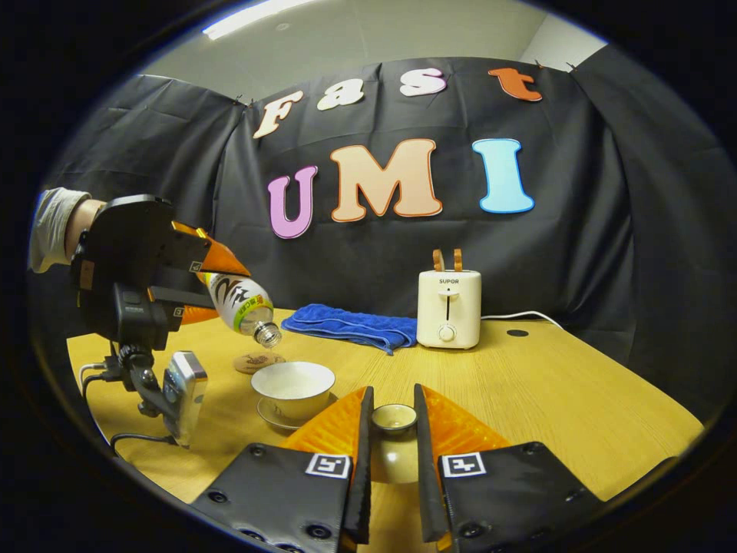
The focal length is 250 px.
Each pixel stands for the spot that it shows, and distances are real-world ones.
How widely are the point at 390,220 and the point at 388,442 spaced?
0.81 meters

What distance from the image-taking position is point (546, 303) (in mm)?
577

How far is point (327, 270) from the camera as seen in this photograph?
0.94 m

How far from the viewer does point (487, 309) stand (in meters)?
0.67

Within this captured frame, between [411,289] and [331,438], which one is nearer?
[331,438]

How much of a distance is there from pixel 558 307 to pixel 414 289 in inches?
18.97

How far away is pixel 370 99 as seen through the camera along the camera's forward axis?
88.8cm

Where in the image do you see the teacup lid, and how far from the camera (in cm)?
(394, 417), 11.2 cm

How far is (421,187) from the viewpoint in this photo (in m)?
0.78

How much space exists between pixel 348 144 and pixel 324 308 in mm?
766

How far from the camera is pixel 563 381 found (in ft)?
0.83

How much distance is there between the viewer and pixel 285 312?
857 millimetres

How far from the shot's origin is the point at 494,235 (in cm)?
66.9

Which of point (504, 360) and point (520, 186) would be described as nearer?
point (504, 360)

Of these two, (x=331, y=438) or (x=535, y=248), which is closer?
(x=331, y=438)

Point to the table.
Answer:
(557, 399)

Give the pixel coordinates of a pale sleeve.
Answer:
[53, 226]

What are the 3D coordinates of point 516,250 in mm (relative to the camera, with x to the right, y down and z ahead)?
(426, -89, 616)

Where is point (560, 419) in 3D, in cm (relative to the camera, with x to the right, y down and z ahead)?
(21.1, 18.6, 16.7)

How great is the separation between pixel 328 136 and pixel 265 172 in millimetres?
397
